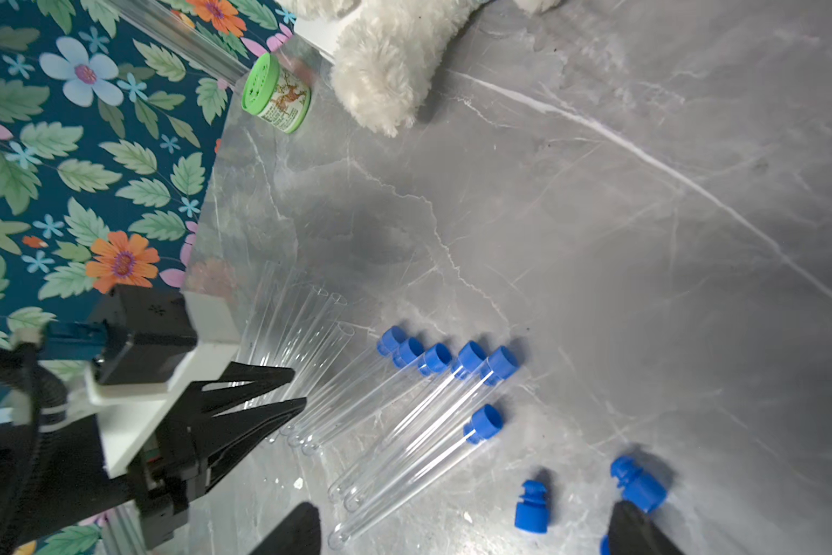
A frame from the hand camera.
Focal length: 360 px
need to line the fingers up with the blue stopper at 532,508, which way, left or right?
Right.
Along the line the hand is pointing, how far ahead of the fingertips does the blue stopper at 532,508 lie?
52 mm.
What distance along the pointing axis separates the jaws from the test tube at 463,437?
100 mm.
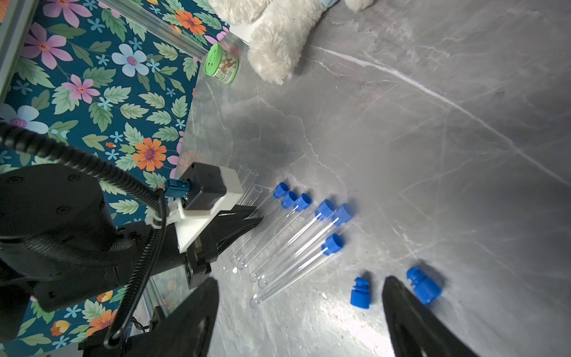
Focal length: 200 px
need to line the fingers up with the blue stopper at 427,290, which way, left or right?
Right.
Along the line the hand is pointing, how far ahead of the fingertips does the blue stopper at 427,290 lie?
27 mm.
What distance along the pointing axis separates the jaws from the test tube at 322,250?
85 mm.
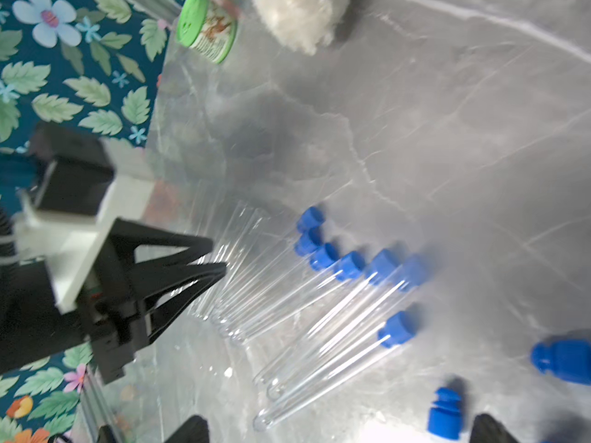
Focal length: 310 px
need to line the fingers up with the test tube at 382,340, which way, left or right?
Right.
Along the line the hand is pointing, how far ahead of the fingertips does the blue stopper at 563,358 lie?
31 mm.
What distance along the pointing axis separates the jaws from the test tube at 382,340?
78 mm.
